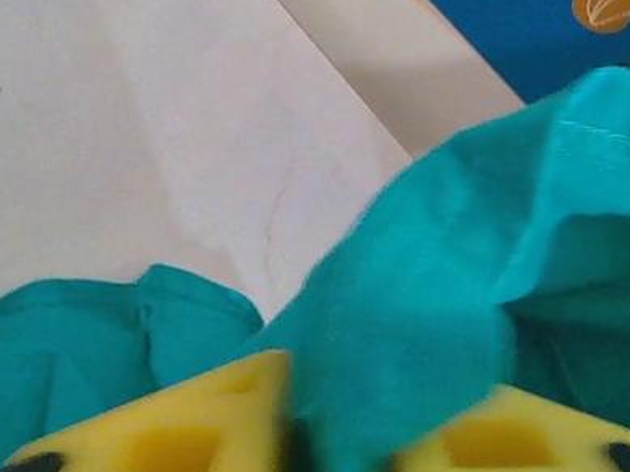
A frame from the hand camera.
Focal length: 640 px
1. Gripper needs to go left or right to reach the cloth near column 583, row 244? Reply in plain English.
Measured against the claw, the cloth near column 583, row 244 lies right.
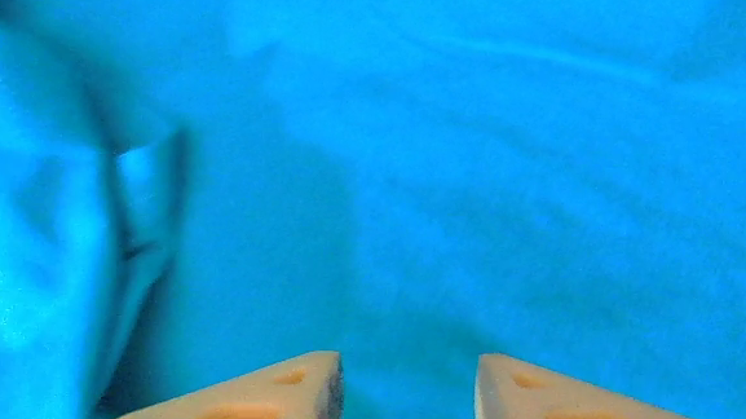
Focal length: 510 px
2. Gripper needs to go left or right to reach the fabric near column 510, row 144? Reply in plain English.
Measured against the claw, the fabric near column 510, row 144 lies right.
